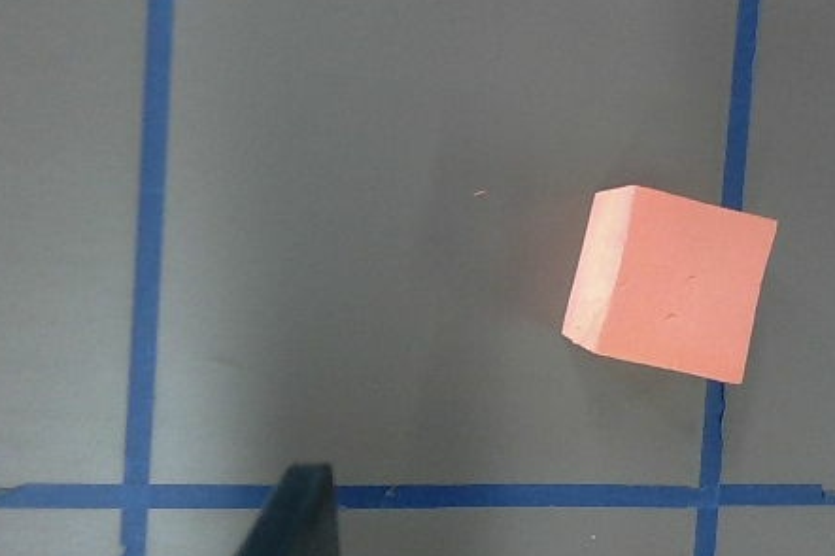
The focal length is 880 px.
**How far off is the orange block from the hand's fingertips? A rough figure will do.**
7 in

